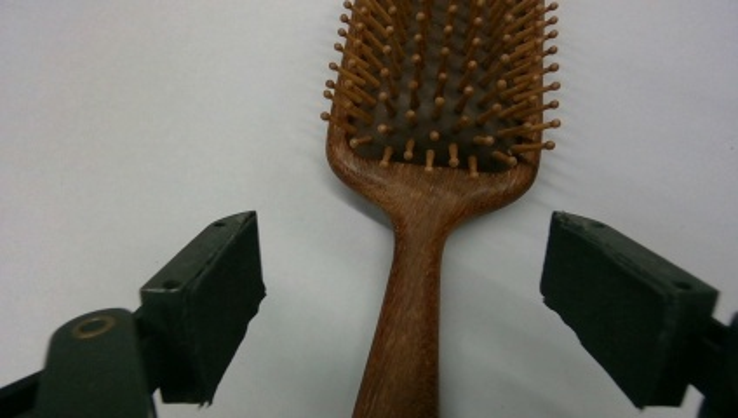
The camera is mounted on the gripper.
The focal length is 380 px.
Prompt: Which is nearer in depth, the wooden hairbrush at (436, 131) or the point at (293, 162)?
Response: wooden hairbrush at (436, 131)

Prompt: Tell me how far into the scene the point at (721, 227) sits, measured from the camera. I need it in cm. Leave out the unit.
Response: 14.3

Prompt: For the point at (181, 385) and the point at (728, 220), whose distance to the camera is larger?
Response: point at (728, 220)

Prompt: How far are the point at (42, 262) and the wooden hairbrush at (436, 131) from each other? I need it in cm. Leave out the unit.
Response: 16.9

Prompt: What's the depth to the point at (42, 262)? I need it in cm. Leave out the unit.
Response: 15.6

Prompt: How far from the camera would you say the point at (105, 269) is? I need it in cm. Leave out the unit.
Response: 15.3

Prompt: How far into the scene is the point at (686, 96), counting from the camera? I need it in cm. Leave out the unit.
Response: 16.1

